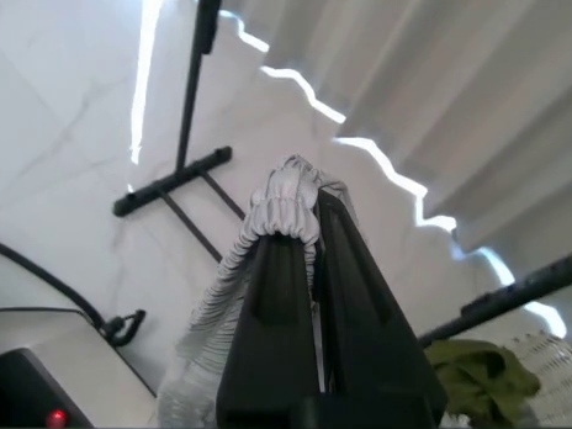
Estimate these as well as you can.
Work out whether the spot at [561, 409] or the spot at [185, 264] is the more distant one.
the spot at [185, 264]
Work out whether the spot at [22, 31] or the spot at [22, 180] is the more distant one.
the spot at [22, 31]
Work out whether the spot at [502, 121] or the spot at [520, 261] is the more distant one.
the spot at [520, 261]
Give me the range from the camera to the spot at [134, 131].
~124.1 centimeters
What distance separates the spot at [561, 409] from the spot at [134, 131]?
~126.8 centimeters
